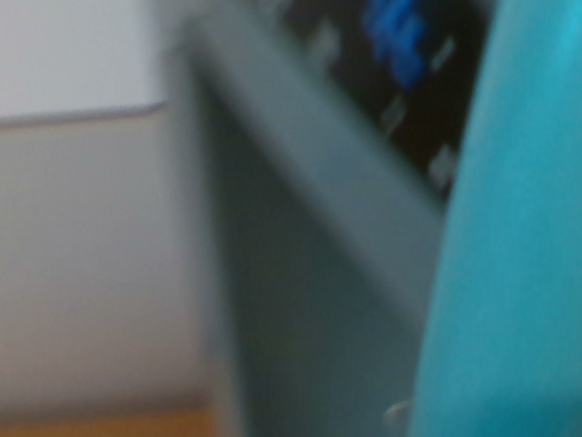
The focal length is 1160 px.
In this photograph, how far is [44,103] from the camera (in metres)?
0.508

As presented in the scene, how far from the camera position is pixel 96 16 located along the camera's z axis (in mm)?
482

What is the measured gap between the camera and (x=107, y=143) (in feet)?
1.710

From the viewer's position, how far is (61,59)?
0.494m

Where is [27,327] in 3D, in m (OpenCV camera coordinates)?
(-0.135, 0.056, 0.590)

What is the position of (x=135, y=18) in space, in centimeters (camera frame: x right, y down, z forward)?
(-6.5, -8.4, 48.4)

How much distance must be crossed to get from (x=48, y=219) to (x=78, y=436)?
109 millimetres

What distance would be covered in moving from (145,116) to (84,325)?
13.4 cm

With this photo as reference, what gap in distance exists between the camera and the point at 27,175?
52.8cm

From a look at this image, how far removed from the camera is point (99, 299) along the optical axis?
0.581 metres

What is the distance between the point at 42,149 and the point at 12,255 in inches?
2.57

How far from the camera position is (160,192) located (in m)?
0.541

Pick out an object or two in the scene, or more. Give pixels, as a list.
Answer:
- teal fridge door (581,236)

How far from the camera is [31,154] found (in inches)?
20.52
